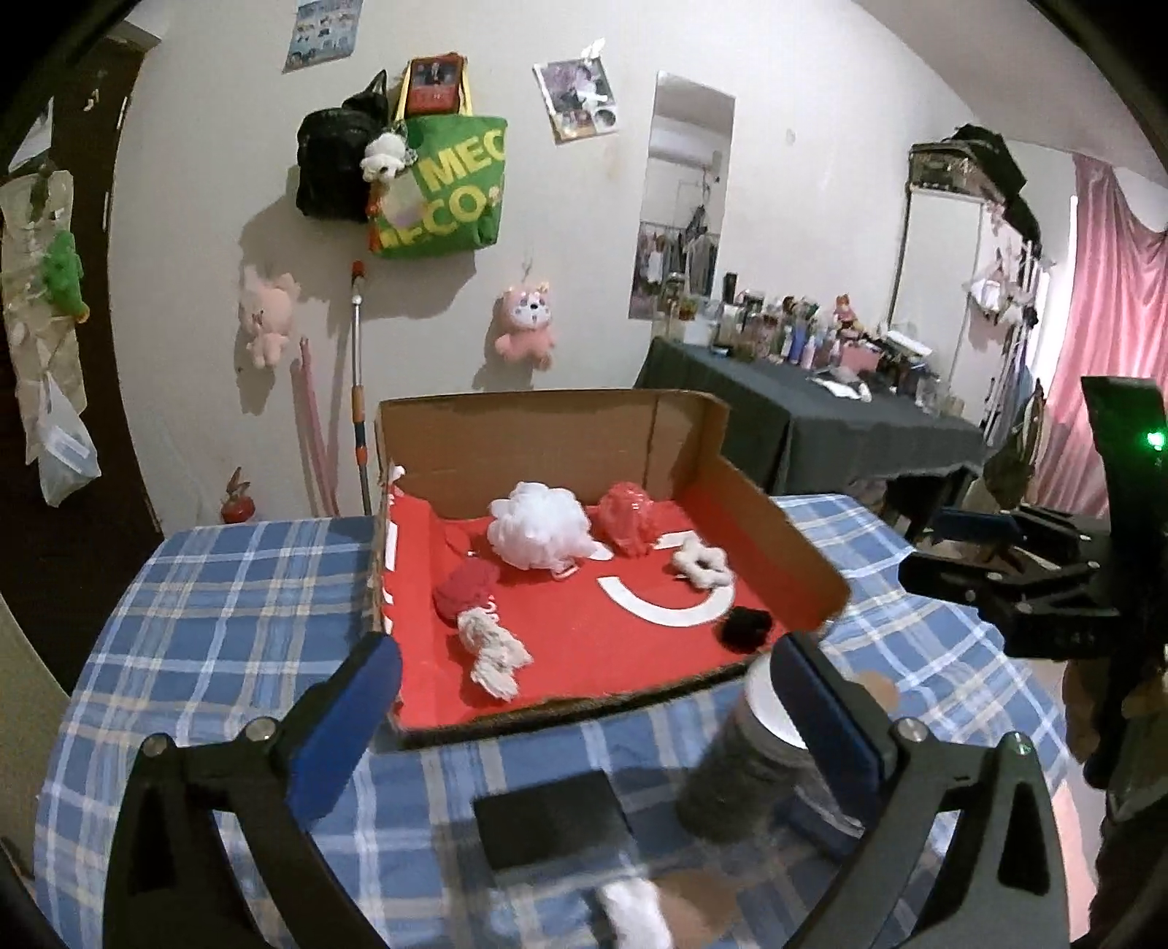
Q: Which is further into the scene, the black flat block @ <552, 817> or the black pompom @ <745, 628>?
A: The black pompom is farther.
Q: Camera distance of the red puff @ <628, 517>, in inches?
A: It's 17.0 in away.
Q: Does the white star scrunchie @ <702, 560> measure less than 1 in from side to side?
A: no
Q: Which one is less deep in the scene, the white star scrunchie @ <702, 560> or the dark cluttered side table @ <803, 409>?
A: The white star scrunchie is in front.
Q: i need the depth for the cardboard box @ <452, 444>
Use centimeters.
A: Estimated at 41.8 cm.
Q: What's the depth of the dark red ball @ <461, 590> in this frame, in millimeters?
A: Around 339 mm.
